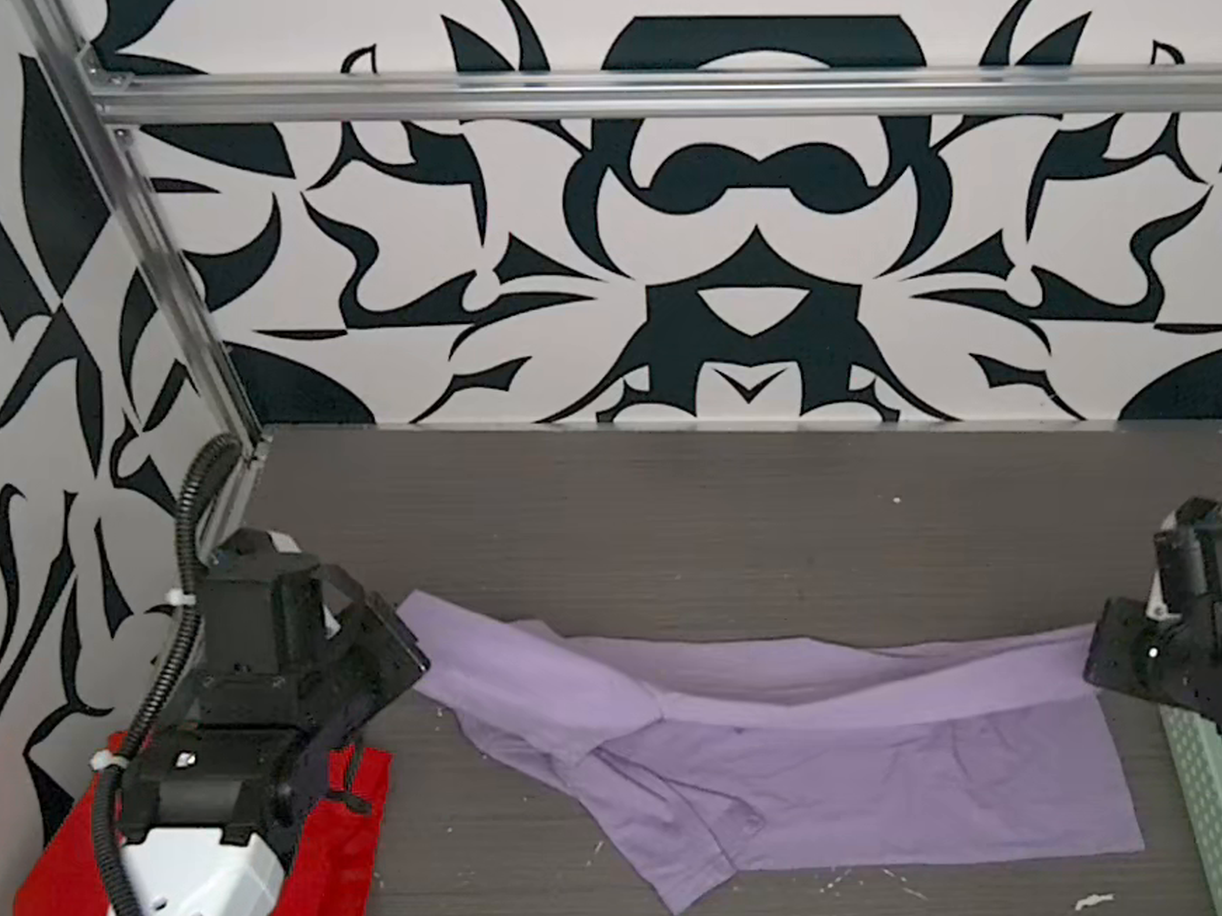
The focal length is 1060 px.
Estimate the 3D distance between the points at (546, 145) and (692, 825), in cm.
64.3
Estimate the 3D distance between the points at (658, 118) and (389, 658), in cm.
58.0
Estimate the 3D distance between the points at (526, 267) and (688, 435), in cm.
27.8
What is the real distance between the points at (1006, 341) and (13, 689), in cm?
102.3
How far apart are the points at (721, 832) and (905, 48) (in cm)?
70.9
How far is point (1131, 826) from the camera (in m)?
0.926
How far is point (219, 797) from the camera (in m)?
0.508
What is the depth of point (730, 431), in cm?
123.9
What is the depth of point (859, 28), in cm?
93.3
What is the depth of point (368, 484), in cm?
126.4
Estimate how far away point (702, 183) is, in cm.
104.8
